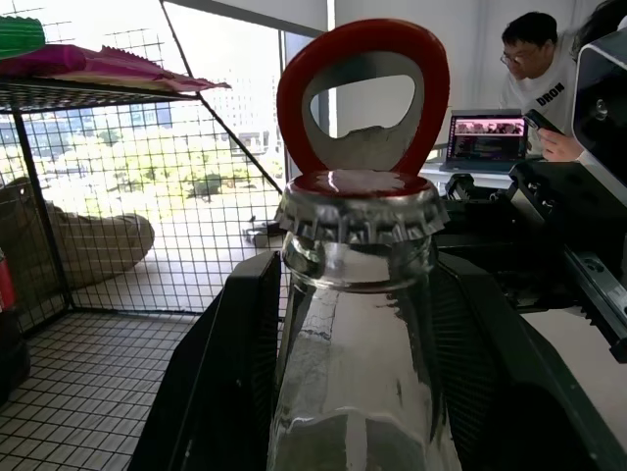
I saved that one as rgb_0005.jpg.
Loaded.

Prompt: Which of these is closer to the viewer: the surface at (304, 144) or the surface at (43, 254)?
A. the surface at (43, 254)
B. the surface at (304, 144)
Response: B. the surface at (304, 144)

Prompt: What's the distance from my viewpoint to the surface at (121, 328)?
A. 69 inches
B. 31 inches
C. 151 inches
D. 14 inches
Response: D. 14 inches

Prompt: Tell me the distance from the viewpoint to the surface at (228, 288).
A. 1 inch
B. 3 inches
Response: B. 3 inches

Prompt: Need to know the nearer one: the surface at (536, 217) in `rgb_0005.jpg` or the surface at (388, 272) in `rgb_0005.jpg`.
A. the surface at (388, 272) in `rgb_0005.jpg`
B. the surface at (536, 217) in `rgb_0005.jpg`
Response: A. the surface at (388, 272) in `rgb_0005.jpg`

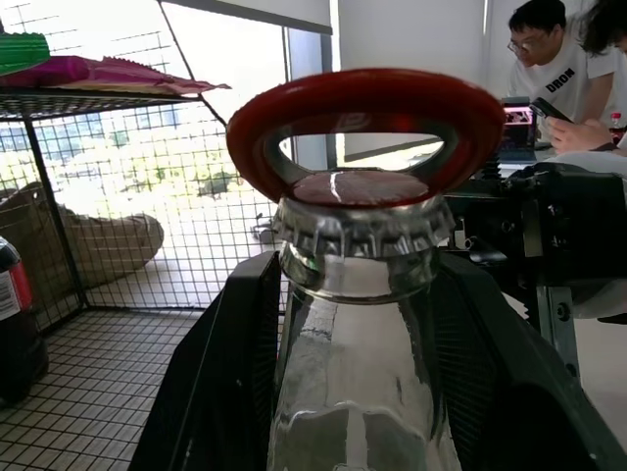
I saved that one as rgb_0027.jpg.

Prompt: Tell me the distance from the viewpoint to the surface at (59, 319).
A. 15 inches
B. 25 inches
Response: A. 15 inches

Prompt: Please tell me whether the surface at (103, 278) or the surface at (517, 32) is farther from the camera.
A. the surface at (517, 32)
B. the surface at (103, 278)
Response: A. the surface at (517, 32)

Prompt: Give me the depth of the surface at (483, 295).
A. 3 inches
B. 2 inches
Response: A. 3 inches

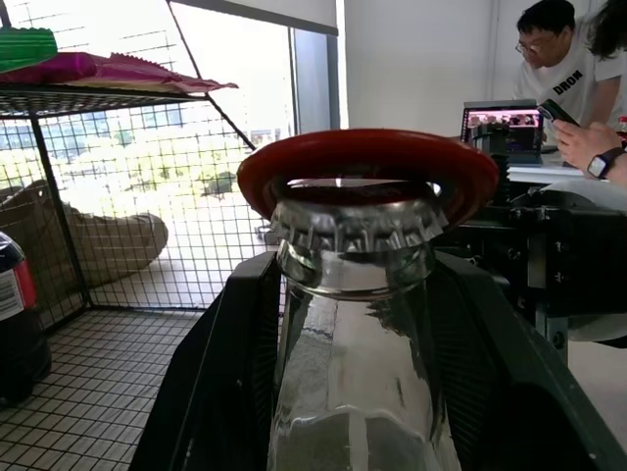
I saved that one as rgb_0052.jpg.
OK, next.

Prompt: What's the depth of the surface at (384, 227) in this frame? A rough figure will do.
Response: 3 inches.

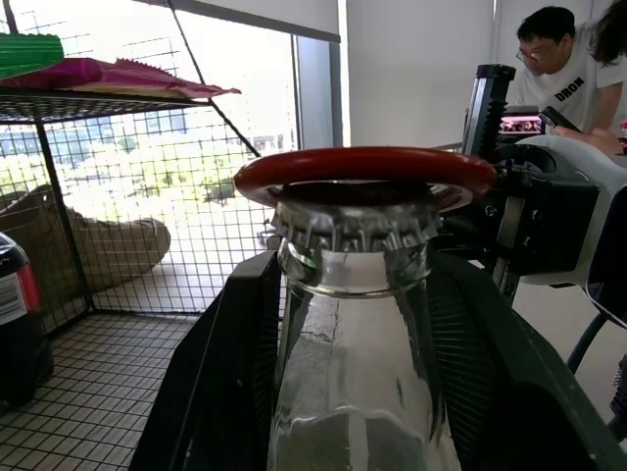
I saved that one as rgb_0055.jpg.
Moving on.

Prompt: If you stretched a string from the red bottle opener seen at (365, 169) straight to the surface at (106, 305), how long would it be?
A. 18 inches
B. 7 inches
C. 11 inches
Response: A. 18 inches

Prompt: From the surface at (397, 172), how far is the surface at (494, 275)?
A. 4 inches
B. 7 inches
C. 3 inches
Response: A. 4 inches

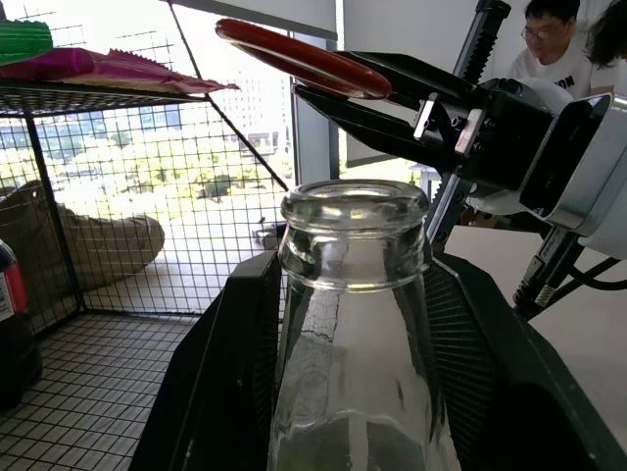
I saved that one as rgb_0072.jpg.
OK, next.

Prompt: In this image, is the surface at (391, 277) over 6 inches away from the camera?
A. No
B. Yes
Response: A. No

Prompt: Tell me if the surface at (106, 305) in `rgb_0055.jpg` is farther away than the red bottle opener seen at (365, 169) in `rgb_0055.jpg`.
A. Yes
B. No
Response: A. Yes

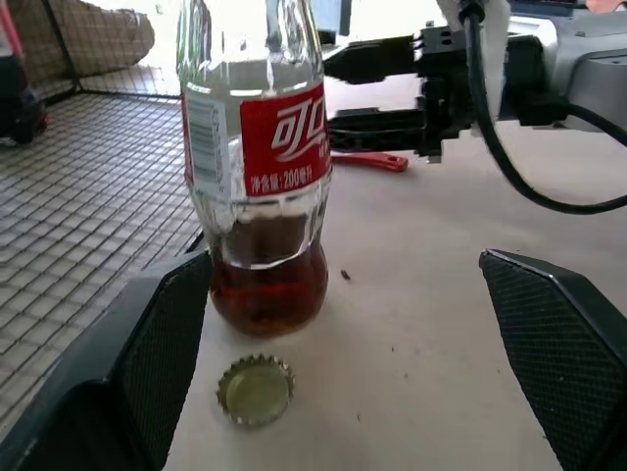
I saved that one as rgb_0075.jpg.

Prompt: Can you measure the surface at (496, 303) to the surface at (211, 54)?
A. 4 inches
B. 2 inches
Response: A. 4 inches

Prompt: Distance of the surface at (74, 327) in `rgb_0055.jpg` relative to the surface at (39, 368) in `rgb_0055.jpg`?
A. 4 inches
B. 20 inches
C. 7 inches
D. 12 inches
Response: A. 4 inches

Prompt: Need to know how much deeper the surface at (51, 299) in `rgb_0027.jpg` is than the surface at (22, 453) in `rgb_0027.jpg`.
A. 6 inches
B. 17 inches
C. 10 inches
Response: A. 6 inches

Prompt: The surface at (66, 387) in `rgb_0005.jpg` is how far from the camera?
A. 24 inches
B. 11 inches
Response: B. 11 inches

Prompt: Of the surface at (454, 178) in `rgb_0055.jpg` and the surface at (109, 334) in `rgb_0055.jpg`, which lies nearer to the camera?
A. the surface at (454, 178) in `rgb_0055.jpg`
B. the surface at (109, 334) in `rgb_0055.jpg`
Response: A. the surface at (454, 178) in `rgb_0055.jpg`

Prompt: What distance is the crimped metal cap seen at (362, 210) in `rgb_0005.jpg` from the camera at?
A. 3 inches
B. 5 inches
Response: A. 3 inches

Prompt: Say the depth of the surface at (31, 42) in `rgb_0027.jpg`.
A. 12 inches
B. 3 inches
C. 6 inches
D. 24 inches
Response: C. 6 inches

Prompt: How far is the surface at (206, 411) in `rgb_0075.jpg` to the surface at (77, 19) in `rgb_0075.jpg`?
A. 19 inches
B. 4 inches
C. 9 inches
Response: A. 19 inches

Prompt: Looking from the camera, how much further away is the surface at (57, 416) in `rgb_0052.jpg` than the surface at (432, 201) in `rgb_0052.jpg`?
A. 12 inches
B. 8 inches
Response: B. 8 inches

